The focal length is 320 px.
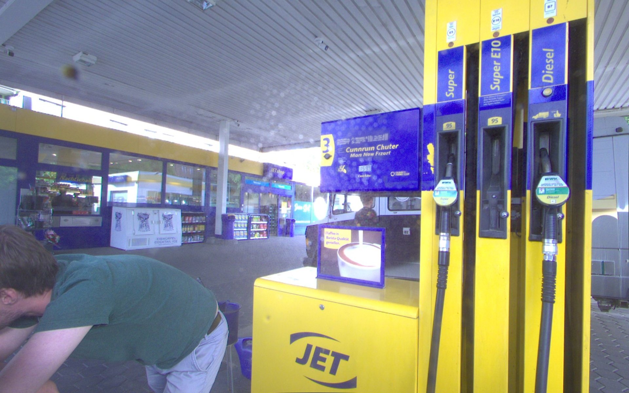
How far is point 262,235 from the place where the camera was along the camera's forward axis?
49.1 feet

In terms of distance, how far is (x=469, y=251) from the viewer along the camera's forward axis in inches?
187

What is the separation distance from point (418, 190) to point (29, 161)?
34.3ft

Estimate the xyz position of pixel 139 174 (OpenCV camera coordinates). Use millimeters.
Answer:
(-8499, -1315, 15608)

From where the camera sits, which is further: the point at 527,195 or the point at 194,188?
the point at 194,188

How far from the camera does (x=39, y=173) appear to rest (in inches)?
338

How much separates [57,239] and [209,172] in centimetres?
587

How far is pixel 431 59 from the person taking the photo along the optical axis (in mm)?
1173

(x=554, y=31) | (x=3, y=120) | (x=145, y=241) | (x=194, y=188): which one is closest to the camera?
(x=554, y=31)

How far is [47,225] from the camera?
25.9 feet

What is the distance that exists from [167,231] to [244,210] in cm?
475

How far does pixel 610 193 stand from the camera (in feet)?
3.57

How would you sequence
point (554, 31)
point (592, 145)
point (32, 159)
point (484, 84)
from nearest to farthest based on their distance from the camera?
point (554, 31)
point (592, 145)
point (484, 84)
point (32, 159)

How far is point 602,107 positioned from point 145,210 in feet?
35.2

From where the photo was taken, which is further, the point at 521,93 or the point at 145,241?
the point at 145,241

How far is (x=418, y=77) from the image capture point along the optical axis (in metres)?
1.18

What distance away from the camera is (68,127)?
29.0 ft

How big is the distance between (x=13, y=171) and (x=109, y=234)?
9.08ft

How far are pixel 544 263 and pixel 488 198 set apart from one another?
12.8 feet

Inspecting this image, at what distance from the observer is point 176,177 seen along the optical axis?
56.6ft

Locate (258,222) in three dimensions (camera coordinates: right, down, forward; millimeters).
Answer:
(-2552, 886, 14631)

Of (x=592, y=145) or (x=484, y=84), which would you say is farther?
(x=484, y=84)

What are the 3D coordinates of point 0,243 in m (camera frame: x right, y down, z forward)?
(-7.61, 0.96, 7.78)
